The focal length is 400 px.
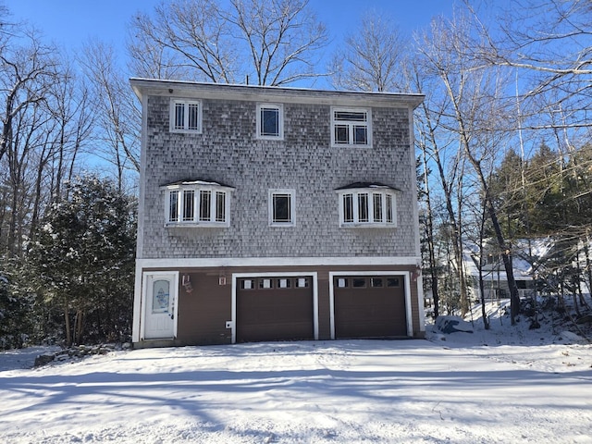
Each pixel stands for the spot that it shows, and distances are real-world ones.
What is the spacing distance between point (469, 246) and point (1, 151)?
22.4 meters

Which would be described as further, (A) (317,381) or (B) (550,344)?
(B) (550,344)

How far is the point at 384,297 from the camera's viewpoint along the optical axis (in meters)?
12.6

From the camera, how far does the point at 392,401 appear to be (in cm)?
560

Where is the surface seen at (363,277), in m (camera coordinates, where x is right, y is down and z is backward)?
(2.11, 1.73, -12.55)

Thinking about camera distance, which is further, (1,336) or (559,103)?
(1,336)

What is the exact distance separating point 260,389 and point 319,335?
586 centimetres

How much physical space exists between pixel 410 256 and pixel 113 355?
8.93 m

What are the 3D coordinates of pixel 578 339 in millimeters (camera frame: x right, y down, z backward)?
(8445, 3497, -11922)

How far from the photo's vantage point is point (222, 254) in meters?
11.8

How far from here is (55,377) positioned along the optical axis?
784 centimetres

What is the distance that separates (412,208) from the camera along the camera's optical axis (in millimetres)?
12766

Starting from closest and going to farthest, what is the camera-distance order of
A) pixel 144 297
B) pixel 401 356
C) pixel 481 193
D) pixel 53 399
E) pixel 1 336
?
pixel 53 399, pixel 401 356, pixel 144 297, pixel 1 336, pixel 481 193

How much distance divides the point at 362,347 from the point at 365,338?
6.09 feet

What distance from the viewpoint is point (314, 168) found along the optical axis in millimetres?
12570

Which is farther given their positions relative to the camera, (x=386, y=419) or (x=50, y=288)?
(x=50, y=288)

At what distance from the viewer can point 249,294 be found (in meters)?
12.0

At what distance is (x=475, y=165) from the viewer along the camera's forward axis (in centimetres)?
1586

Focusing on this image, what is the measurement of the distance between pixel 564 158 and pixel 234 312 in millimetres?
8921

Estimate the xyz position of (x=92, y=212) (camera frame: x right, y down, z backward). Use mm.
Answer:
(-6778, -323, -13258)

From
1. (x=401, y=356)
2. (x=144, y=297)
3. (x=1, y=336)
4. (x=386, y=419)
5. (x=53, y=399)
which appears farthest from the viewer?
(x=1, y=336)

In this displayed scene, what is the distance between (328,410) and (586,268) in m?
11.1

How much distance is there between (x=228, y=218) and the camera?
11875 millimetres
